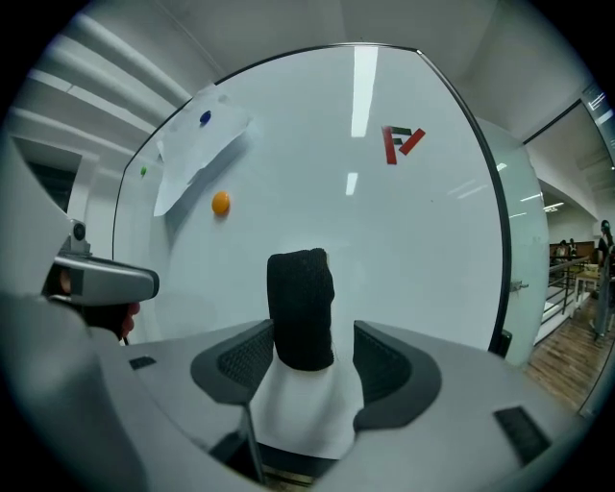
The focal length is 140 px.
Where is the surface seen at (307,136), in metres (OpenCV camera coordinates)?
(-0.003, -0.136, 0.151)

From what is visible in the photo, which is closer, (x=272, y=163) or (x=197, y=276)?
(x=272, y=163)

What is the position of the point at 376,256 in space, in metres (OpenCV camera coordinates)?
(0.064, 0.008, 0.132)

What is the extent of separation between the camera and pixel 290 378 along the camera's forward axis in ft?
0.48

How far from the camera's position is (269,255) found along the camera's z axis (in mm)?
155

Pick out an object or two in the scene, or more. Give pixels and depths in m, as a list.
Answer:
- eraser [301, 307]: 0.111 m

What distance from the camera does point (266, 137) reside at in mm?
163

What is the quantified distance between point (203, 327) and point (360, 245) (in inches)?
9.90

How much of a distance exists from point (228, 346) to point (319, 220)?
4.97 inches

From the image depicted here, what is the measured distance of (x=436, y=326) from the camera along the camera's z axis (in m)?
0.11

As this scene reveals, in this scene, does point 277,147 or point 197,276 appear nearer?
point 277,147

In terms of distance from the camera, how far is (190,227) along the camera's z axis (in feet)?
0.61

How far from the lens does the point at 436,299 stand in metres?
0.12

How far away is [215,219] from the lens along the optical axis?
17.5 centimetres

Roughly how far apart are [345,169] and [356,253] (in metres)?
0.09

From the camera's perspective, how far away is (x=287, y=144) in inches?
6.14

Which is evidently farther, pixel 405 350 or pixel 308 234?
pixel 308 234

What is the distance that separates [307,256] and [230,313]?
0.463 feet
